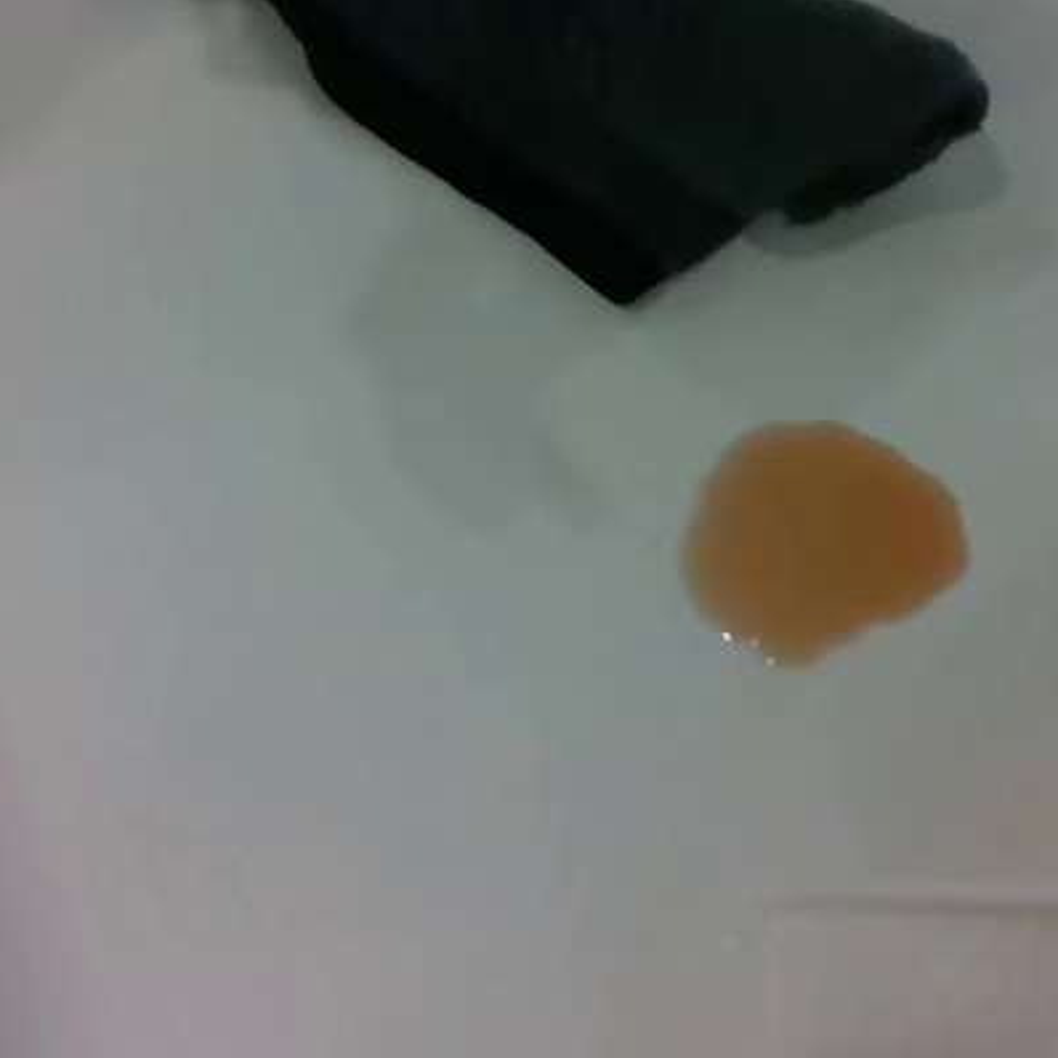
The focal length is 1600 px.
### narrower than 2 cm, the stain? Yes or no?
no

